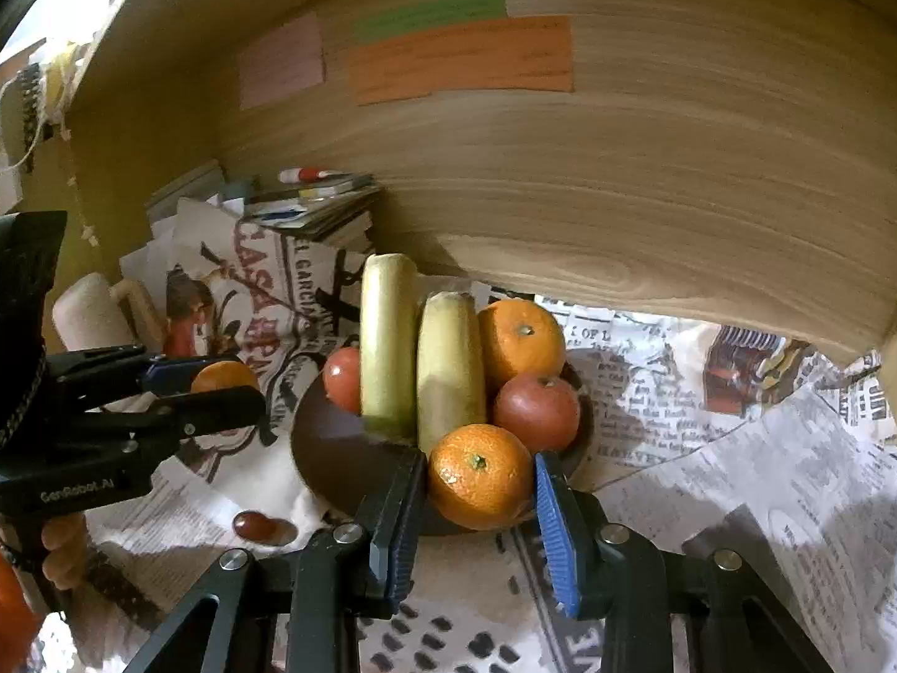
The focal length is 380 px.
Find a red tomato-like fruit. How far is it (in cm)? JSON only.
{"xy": [534, 407], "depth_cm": 19.9}
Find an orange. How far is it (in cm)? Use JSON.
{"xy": [479, 466], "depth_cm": 10.7}
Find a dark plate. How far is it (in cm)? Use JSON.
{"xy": [341, 463], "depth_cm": 21.5}
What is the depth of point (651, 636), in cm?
4.7
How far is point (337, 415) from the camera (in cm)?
24.9
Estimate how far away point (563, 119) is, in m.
0.24
